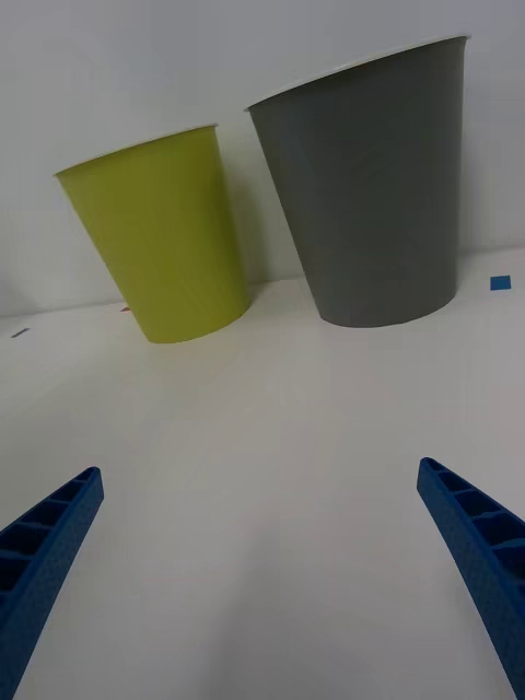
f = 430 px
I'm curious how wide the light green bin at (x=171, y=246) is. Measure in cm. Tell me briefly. About 16.9cm across.
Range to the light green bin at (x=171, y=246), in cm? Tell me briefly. Depth: 48.7cm.
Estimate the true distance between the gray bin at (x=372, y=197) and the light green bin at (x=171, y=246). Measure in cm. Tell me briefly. Roughly 23.0cm in a straight line.
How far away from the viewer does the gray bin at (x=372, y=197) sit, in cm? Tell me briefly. 37.4cm or so.
